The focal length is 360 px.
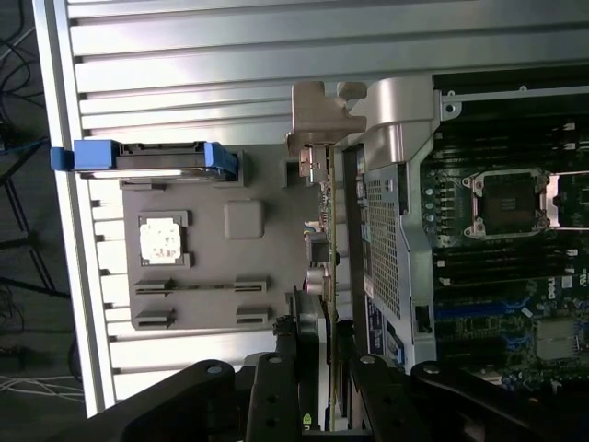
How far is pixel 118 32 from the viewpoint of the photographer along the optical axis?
0.40m

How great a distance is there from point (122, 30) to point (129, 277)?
0.28m

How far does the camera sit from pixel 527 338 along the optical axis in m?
0.41

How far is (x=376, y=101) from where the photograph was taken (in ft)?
0.82

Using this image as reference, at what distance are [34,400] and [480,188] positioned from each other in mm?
1601

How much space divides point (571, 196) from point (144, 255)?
0.48 metres

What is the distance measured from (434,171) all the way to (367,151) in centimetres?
9.6

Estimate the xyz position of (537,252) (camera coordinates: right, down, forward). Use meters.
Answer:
(0.274, 0.031, 0.403)

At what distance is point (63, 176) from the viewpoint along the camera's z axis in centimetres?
40.5

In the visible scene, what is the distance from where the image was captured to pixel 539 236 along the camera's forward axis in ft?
1.32

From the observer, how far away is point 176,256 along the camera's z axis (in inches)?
15.62

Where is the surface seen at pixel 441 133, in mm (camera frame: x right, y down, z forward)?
(155, -97, 378)

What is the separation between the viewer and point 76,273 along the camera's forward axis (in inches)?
16.34

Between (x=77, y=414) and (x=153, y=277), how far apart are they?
4.128 feet

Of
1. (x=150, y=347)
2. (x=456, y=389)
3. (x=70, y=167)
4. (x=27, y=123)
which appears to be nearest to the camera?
(x=456, y=389)

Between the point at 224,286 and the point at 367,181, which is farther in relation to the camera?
the point at 224,286

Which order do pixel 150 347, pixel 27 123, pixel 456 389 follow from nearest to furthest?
1. pixel 456 389
2. pixel 150 347
3. pixel 27 123

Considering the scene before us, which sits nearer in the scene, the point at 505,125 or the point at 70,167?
the point at 70,167

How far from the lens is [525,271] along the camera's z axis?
0.40 meters

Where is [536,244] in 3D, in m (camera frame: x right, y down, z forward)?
(0.273, 0.021, 0.403)

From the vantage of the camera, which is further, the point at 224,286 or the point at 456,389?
the point at 224,286

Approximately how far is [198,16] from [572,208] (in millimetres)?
470

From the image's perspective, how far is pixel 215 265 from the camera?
41.4cm
